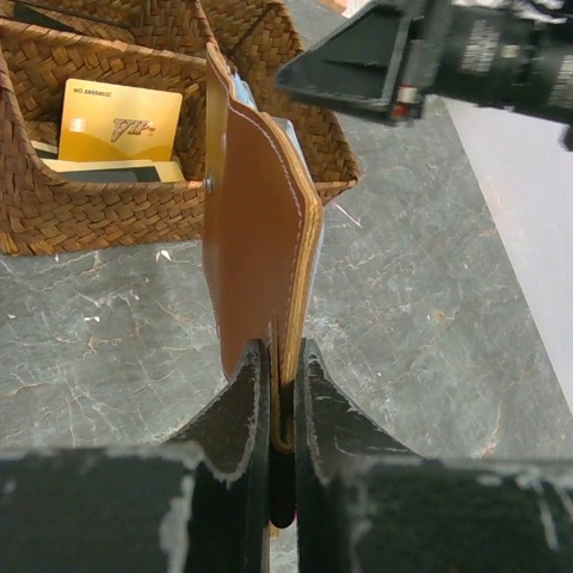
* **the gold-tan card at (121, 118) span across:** 5 centimeters
